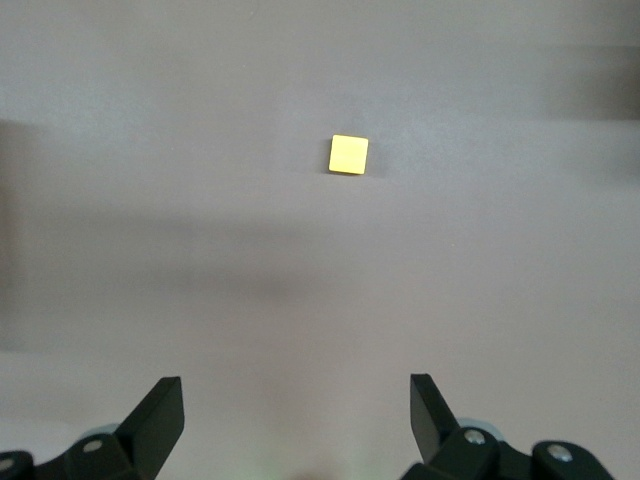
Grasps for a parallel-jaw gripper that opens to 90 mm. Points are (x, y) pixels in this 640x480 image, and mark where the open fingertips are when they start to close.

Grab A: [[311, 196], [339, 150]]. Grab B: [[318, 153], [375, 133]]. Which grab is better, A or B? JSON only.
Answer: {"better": "B", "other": "finger_hits_object"}

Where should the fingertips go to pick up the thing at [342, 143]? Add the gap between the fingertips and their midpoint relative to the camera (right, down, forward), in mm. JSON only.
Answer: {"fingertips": [[324, 152], [371, 158]], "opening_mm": 70, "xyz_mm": [38, -127, 571]}

